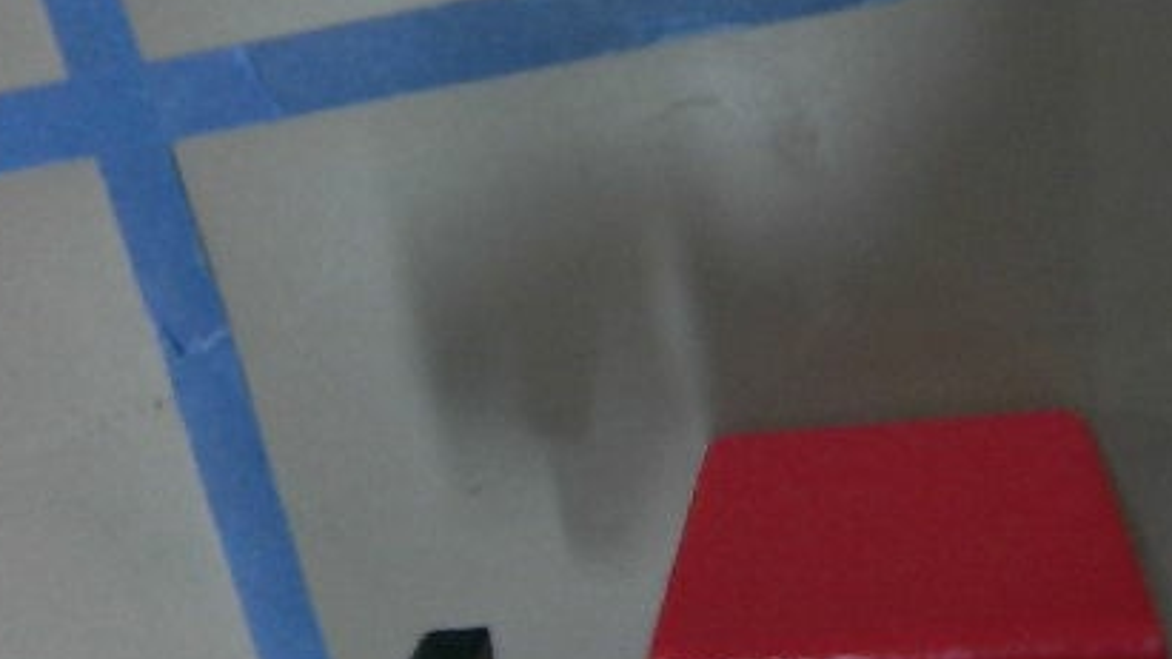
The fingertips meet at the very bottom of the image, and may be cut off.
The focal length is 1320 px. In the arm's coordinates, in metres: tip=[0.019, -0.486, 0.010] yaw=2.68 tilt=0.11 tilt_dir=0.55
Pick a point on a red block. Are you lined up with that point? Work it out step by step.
Red block: at (908, 649)
Going straight down, the gripper lands at: (888, 650)
Gap right in the image ≈ 0.001 m
Gap up in the image ≈ 0.020 m
Image right, in the arm's axes = (cos(yaw), sin(yaw)) = (cos(2.68), sin(2.68)) = (-0.895, 0.445)
Image up, in the arm's axes = (-sin(yaw), cos(yaw)) = (-0.445, -0.895)
Move = gap right × image right + gap up × image up = 0.001 × (-0.895, 0.445) + 0.020 × (-0.445, -0.895) = (-0.010, -0.017) m
Goal = tip + move = (0.019, -0.486) + (-0.010, -0.017) = (0.009, -0.503) m
Distance to move = √((-0.010)² + (-0.017)²) = 0.01972 m
Lined up (within 0.02 m)? 0.01972 < 0.02, so yes
